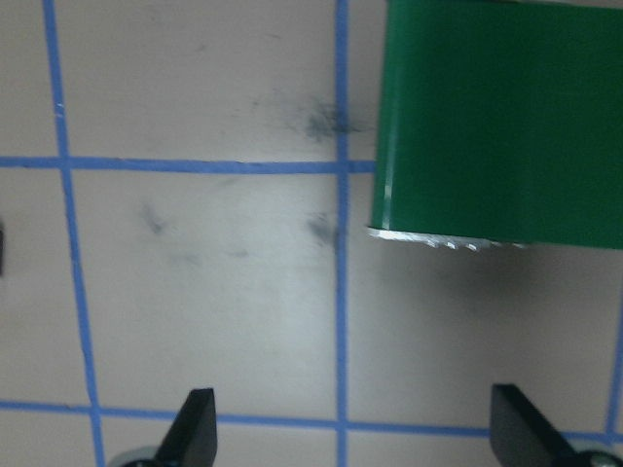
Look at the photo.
Of pixel (64, 194) and pixel (556, 126), the one farther from the camera is pixel (64, 194).
The scene depth at pixel (598, 321) is 15.3 inches.
By my estimate, pixel (287, 277) is 15.8 inches from the camera.
The distance separating pixel (64, 194) and pixel (287, 277) is roughly 8.4 inches.
